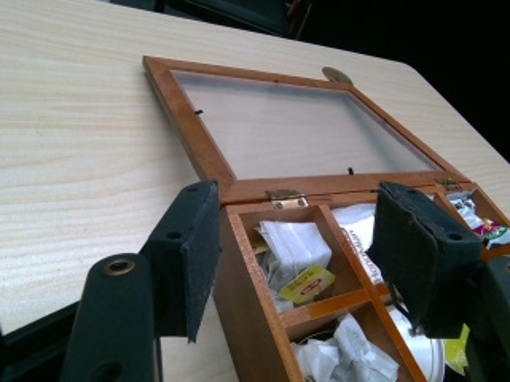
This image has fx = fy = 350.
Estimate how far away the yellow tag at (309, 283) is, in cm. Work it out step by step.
True size ≈ 2.5 cm
Edges: (289, 299), (325, 271)
Size in pixels = √((325 - 289)² + (299 - 271)²) = 46 px
Depth = focal length × true size / size in pixels = 350 × 2.5 / 46 = 19.0 cm
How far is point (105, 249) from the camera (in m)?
0.196
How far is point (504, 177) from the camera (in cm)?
49.3
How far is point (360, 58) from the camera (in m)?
0.573
